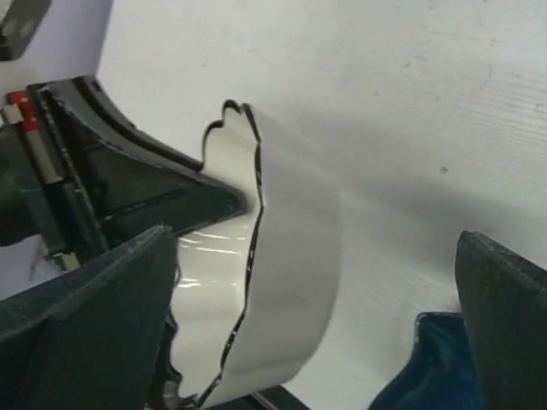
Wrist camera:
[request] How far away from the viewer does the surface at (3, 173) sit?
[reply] 29.2 cm
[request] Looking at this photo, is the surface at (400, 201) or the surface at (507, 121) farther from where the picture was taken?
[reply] the surface at (400, 201)
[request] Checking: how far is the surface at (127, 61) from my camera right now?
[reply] 68.5 cm
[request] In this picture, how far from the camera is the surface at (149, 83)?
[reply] 64.7 cm
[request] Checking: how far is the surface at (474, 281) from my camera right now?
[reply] 13.0 cm
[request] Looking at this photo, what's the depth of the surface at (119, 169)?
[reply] 29.0 cm
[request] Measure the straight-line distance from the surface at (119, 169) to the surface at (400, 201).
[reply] 20.5 cm
